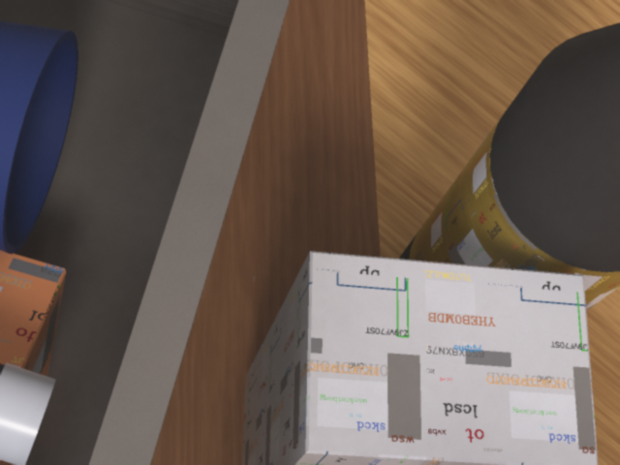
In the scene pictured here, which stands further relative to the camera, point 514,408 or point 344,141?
point 344,141

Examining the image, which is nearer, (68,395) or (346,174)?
(68,395)

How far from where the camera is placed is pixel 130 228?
522mm

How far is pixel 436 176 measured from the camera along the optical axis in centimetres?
56.6

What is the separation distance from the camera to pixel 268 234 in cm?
53.7

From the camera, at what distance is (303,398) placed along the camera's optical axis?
0.351 m

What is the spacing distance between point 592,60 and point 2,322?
227 millimetres

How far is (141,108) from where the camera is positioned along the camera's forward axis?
1.793 feet

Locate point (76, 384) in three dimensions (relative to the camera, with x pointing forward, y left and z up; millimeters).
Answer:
(491, 102, -66)

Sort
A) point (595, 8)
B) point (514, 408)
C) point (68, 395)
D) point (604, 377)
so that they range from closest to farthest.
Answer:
point (514, 408) < point (68, 395) < point (604, 377) < point (595, 8)

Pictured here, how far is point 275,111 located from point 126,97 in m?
0.074

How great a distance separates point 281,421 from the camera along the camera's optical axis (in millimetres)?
392

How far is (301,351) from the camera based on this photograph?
36.3 centimetres

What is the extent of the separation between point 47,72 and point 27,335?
11.6cm

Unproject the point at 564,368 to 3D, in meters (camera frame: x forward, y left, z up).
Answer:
(0.365, -0.082, -0.044)

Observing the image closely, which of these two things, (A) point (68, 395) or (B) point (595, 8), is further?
(B) point (595, 8)

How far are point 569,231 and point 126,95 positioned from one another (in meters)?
0.257

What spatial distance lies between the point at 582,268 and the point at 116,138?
0.245 metres

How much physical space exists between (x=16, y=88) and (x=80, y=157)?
137 millimetres

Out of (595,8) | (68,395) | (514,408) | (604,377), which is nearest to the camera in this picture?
(514,408)

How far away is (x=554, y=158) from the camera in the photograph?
0.357m

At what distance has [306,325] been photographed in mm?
358

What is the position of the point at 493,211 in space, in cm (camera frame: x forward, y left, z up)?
(40.1, -6.5, 0.7)
